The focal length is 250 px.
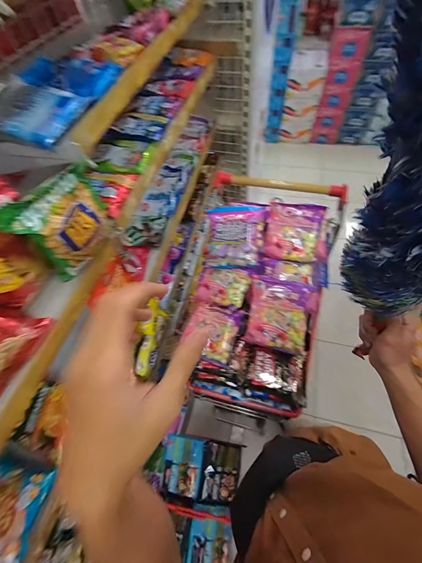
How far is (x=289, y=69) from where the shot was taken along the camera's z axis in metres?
1.934

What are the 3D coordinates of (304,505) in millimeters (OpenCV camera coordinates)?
(128, 305, 357)

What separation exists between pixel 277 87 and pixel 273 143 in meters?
0.504

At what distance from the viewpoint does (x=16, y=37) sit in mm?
597

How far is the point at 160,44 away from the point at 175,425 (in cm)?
134.4

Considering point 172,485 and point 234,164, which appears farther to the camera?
point 234,164

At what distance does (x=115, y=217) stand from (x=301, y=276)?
18.95 inches

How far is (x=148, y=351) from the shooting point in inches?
30.86

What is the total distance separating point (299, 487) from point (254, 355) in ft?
1.024

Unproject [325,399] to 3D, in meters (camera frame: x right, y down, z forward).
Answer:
(0.597, 0.610, 1.327)

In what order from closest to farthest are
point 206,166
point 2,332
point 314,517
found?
point 314,517 < point 2,332 < point 206,166

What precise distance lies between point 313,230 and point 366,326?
35.5 cm

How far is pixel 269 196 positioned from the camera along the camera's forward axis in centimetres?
127.5

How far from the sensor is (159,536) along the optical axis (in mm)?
262

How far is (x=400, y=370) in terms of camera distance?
0.365 meters

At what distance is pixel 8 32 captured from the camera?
585 millimetres

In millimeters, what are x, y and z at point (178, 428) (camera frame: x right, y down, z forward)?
(-144, 656, 1177)

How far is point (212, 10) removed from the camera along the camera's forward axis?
83.5 centimetres

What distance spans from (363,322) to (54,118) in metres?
0.575

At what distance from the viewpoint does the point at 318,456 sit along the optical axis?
460mm

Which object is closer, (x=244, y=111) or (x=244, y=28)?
(x=244, y=28)

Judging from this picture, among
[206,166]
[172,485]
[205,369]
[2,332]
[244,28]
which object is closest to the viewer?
[2,332]

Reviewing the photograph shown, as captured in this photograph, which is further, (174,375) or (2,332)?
(2,332)
